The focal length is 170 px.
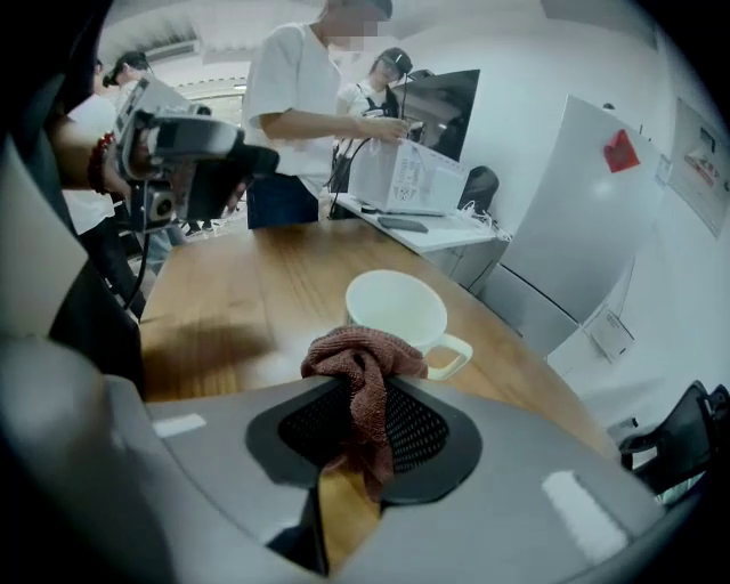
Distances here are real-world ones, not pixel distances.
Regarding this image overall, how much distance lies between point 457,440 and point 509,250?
90.6cm

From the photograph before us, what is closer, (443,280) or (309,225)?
(443,280)

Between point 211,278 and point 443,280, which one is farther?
point 443,280

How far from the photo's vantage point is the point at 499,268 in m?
0.717

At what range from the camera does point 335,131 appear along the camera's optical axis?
354mm

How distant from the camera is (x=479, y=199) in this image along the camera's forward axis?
0.905m

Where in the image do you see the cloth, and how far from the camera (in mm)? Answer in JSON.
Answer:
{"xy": [364, 375], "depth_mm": 96}

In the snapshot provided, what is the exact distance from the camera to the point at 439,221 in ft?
2.258

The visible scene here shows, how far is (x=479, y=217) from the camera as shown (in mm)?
893

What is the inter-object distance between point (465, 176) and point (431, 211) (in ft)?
0.854

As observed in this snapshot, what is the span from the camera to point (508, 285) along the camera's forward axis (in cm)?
70.2

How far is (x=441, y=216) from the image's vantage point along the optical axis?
773 mm

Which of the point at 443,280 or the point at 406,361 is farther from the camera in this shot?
the point at 443,280

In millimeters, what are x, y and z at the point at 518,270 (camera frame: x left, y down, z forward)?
(-701, -88, 646)

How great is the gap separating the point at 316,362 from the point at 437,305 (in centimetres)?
11.6

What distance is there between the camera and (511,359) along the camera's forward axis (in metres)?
0.232

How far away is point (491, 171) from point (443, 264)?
858mm

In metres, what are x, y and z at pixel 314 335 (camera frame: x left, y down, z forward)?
(0.070, 0.061, 0.217)
